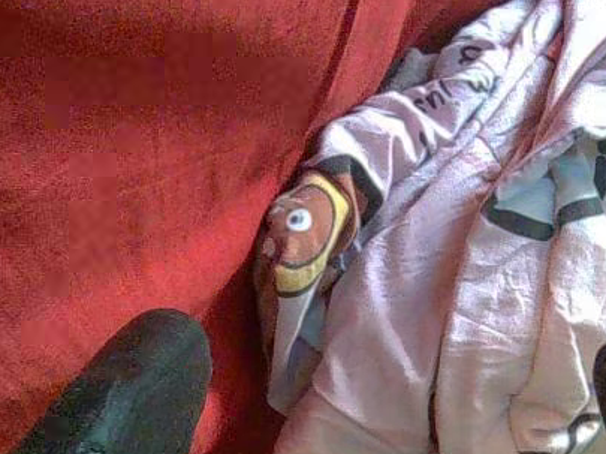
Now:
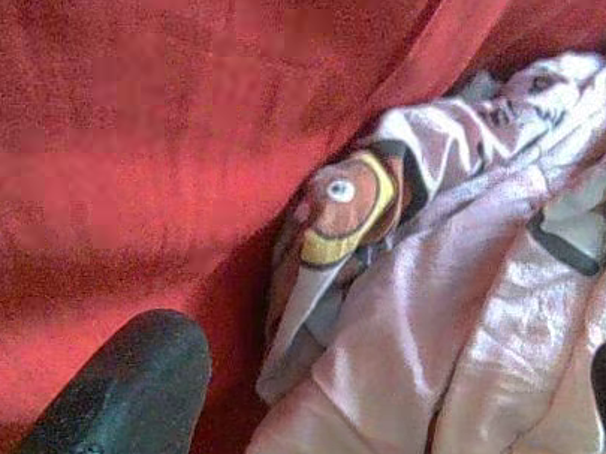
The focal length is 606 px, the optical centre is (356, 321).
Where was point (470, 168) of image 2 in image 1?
[417, 158]
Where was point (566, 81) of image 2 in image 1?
[492, 46]
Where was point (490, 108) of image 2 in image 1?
[424, 92]
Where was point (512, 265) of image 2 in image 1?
[474, 249]
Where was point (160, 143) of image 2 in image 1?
[127, 262]
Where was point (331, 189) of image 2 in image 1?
[290, 221]
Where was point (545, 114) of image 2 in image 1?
[478, 86]
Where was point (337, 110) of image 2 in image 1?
[278, 152]
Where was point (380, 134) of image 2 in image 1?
[324, 152]
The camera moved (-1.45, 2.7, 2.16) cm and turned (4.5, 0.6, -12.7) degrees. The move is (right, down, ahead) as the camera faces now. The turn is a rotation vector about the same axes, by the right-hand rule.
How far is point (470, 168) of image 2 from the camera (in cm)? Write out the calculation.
Same point in image 1: (417, 158)
Lens distortion: small
With the camera's turn undone = (417, 158) rotated by (-4.5, -0.6, 12.7) degrees = (438, 224)
Shift in y = 224 − 168 = 56 px
Pixels from centre = 224 − 321 = -97 px
Depth = (focal length × move down − pixels from centre × move ahead) / shift = (606 × 2.7 − (-97) × 2.16) / 56 = (1636.2 − (-209.52)) / 56 = 1845.72 / 56 = 33.0 cm
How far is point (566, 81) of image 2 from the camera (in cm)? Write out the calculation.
Same point in image 1: (492, 46)
Lens distortion: small
With the camera's turn undone = (492, 46) rotated by (-4.5, -0.6, 12.7) degrees = (532, 136)
Shift in y = 136 − 81 = 55 px
Pixels from centre = 136 − 321 = -185 px
Depth = (focal length × move down − pixels from centre × move ahead) / shift = (606 × 2.7 − (-185) × 2.16) / 55 = (1636.2 − (-399.6)) / 55 = 2035.8 / 55 = 37.0 cm
